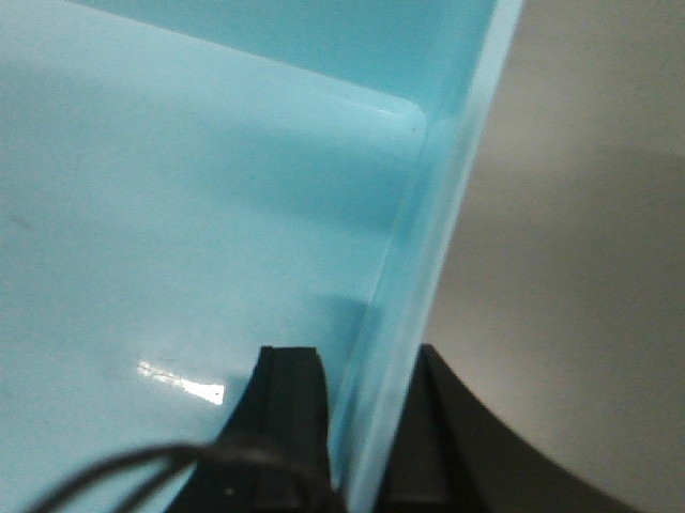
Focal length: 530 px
Q: What depth would a depth sensor at the camera report for pixel (355,26)?
A: 17.8 cm
Q: Please tell me the depth of pixel (305,61) as seen from the camera.
A: 19.7 cm
Q: Please report the distance between the lens and pixel (20,389).
A: 18.2 cm
Q: Check which of pixel (446,71) and pixel (147,46) is farther from the camera.
A: pixel (147,46)
Q: Work out how far pixel (72,299) is from the camera's viewpoint.
A: 18.4 cm
Q: Depth estimate for pixel (135,476), please.
A: 19.2 cm
Q: Tell me the distance between pixel (305,61) and pixel (147,46).
A: 5.9 cm
Q: What's the distance between pixel (355,26) and pixel (446,71)?
A: 3.8 cm
